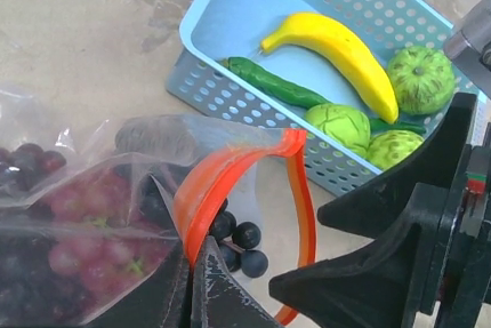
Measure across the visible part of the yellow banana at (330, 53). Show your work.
True size: about 13.3 cm
Opposite edges: (281, 26), (393, 89)
Apparent size = sqrt((393 - 281)^2 + (89 - 26)^2) = 129 px
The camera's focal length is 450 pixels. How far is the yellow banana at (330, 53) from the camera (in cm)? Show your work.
Depth = focal length * true size / apparent size = 450 * 13.3 / 129 = 46.4 cm
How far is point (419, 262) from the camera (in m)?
0.165
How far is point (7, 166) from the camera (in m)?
0.315
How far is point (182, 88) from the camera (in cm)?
38.1
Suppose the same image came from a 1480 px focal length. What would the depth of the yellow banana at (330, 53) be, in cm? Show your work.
Depth = focal length * true size / apparent size = 1480 * 13.3 / 129 = 152.6 cm
